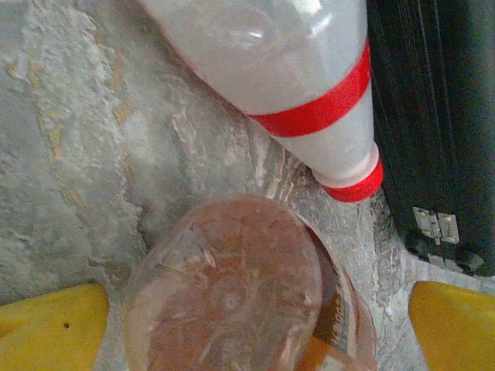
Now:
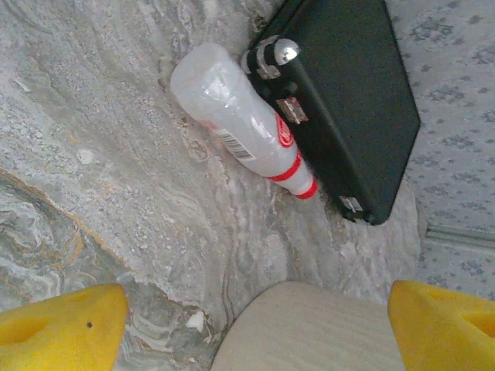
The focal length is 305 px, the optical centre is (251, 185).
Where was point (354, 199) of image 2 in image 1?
[451, 219]
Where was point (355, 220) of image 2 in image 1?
[428, 258]
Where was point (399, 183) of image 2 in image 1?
out of view
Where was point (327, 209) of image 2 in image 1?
[378, 231]
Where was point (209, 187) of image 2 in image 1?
[32, 113]
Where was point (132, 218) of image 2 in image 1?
out of view
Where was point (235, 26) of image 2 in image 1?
out of view
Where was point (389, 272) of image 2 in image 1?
hidden
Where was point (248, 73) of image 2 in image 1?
out of view
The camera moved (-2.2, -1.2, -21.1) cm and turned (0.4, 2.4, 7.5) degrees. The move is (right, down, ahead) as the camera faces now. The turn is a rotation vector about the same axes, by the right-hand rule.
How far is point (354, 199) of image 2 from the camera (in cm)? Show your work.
Same point in image 1: (451, 219)
Lens distortion: small
With the camera's turn undone = (451, 219) rotated by (-0.4, -2.4, -7.5) degrees = (436, 195)
Disparity in x = 436 - 354 = 82 px
Pixels from centre = 436 - 251 = 185 px
Depth = (focal length · move right - pixels from centre · move ahead) / disparity = (305 · (-2.2) - 185 · (-21.1)) / 82 = (-671 - (-3903.5)) / 82 = 3232.5 / 82 = 39.4 cm
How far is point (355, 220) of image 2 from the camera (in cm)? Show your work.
Same point in image 1: (428, 258)
Lens distortion: small
With the camera's turn undone = (428, 258) rotated by (-0.4, -2.4, -7.5) degrees = (419, 236)
Disparity in x = 419 - 355 = 64 px
Pixels from centre = 419 - 251 = 168 px
Depth = (focal length · move right - pixels from centre · move ahead) / disparity = (305 · (-2.2) - 168 · (-21.1)) / 64 = (-671 - (-3544.8)) / 64 = 2873.8 / 64 = 44.9 cm
